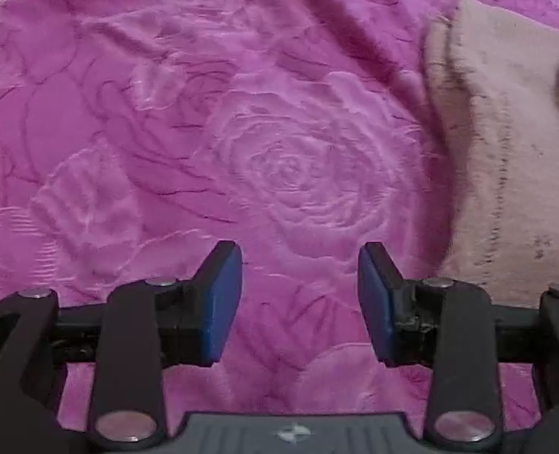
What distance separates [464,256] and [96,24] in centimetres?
22.4

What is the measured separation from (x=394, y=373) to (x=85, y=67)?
20.4 cm

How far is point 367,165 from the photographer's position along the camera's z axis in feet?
0.84

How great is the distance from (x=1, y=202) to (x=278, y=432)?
19.4 centimetres

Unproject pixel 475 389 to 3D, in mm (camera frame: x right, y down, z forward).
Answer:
(26, 22, 71)

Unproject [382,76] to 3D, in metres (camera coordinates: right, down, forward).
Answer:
(0.056, -0.080, 0.297)

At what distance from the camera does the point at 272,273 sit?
0.22 m

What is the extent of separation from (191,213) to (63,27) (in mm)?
142

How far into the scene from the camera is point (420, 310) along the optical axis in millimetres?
106

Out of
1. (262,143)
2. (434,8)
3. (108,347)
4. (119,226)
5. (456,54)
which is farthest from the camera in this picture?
(434,8)

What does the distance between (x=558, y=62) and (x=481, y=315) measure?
27.4 centimetres

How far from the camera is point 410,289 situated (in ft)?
0.36

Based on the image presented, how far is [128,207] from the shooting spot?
0.754 ft

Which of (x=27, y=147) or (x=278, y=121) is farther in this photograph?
(x=278, y=121)

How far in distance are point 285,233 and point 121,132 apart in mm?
89

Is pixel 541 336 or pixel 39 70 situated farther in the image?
pixel 39 70

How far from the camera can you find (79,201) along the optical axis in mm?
227

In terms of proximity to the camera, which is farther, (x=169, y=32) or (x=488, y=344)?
(x=169, y=32)

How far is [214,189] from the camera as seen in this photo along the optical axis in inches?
9.41

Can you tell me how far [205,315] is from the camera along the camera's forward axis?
0.338ft

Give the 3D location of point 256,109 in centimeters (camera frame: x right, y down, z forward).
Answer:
(-1.1, -5.6, 26.8)

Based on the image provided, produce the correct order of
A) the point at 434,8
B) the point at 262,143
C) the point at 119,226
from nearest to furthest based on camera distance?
the point at 119,226, the point at 262,143, the point at 434,8

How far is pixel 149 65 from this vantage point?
0.910 feet
